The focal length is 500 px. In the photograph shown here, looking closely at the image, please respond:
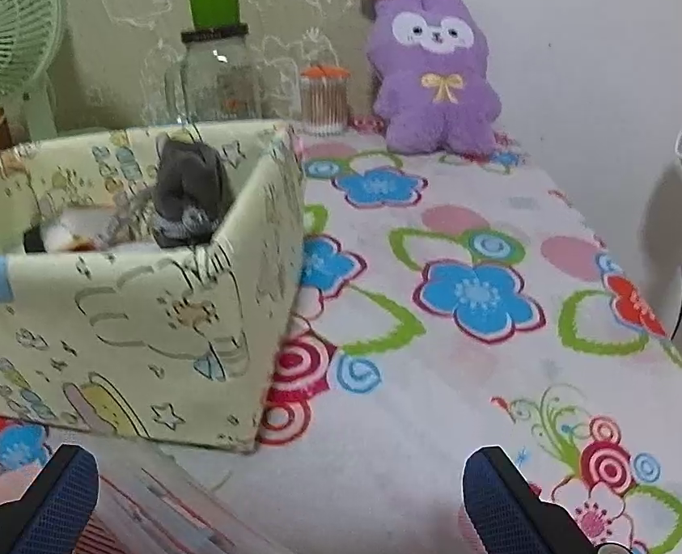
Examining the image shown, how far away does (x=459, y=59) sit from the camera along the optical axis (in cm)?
48.9

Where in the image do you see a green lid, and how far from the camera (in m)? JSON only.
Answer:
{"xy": [214, 7], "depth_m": 0.446}

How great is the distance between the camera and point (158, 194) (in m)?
0.235

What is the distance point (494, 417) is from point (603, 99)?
0.593 metres

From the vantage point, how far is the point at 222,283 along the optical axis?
15.2cm

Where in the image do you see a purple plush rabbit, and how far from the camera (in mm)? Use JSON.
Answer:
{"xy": [432, 84], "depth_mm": 486}

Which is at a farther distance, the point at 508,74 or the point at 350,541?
the point at 508,74

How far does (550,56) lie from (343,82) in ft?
0.963

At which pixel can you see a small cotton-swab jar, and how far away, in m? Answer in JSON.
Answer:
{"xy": [323, 96], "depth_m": 0.545}

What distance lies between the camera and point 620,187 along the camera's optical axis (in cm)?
67.9

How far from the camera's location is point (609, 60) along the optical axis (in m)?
0.579

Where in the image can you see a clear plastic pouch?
[201,537]

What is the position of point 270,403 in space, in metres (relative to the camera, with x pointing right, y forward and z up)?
(-0.032, 0.225, -0.059)

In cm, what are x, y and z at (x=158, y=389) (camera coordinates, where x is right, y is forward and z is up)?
(-7.0, 17.8, -4.3)

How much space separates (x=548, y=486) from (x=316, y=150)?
0.417 metres

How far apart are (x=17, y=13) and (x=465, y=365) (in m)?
0.489

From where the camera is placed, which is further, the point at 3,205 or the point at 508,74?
the point at 508,74

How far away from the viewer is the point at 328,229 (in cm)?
37.0

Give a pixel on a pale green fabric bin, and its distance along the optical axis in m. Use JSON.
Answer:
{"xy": [88, 327], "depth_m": 0.162}

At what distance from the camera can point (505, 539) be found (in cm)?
8.8

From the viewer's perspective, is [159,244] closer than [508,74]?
Yes

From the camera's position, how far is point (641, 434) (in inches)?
7.96
